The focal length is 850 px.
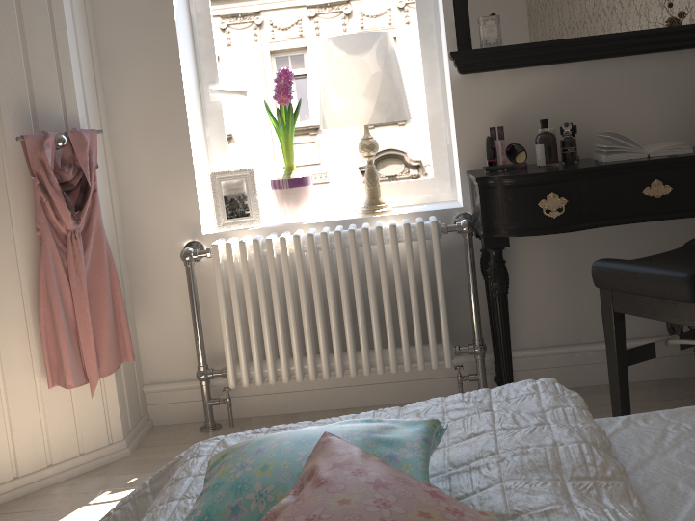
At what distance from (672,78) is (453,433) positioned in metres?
2.06

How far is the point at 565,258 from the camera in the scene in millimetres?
3050

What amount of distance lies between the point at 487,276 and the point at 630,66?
2.92 feet

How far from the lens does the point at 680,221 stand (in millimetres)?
3008

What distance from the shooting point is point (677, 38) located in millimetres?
2859

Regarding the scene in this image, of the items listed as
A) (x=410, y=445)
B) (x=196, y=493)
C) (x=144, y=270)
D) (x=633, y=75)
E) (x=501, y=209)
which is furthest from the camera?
(x=144, y=270)

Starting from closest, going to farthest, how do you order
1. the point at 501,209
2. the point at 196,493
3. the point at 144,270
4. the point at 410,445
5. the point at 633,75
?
the point at 410,445 → the point at 196,493 → the point at 501,209 → the point at 633,75 → the point at 144,270

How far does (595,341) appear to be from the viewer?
309 centimetres

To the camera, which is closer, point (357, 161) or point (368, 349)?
point (368, 349)

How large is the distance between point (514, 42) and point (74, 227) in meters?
1.61

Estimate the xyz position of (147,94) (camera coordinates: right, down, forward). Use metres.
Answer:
(-0.72, -0.60, 3.03)

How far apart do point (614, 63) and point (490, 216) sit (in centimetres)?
77

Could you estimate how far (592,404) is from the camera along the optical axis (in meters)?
2.92

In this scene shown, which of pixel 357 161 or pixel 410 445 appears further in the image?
pixel 357 161

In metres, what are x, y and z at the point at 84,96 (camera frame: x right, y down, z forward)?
(-0.89, -0.55, 2.84)

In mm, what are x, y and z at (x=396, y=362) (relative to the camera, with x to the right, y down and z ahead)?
(171, 352, 2980)

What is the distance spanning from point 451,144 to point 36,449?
1813 millimetres

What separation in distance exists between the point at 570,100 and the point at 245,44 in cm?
124

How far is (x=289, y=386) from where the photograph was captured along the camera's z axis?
3.17 metres

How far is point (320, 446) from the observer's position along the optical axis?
103cm

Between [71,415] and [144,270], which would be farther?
[144,270]

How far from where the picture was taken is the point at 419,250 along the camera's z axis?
291 centimetres

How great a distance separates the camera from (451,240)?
10.0 feet
